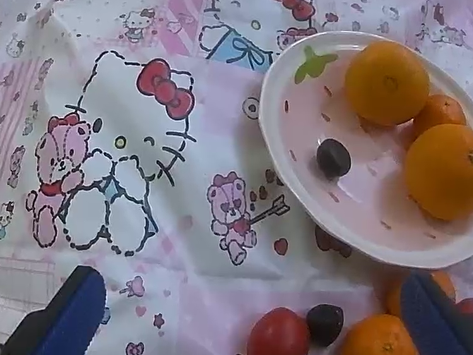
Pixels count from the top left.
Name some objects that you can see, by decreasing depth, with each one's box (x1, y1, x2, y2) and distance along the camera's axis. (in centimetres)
1. orange fruit: [411, 93, 467, 140]; 26.4 cm
2. orange fruit: [344, 40, 430, 126]; 25.6 cm
3. orange fruit: [385, 270, 457, 316]; 21.0 cm
4. green fruit: [306, 304, 344, 347]; 19.6 cm

